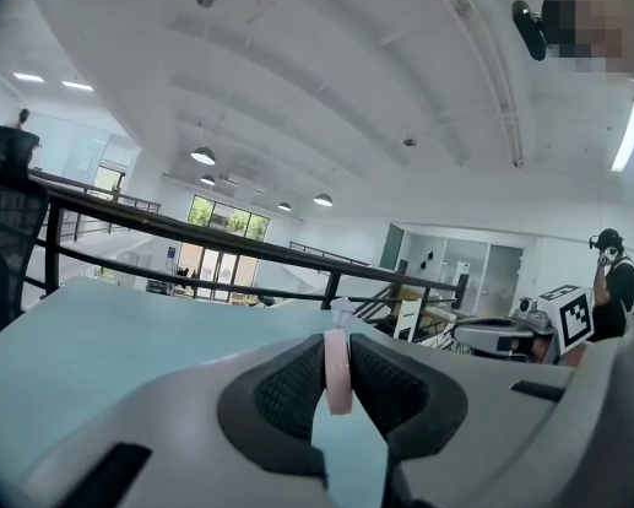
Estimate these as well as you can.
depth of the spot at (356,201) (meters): 5.56
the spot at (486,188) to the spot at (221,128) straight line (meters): 6.25
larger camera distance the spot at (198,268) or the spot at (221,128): spot at (198,268)
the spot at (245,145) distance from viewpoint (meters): 4.54
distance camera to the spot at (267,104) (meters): 3.13
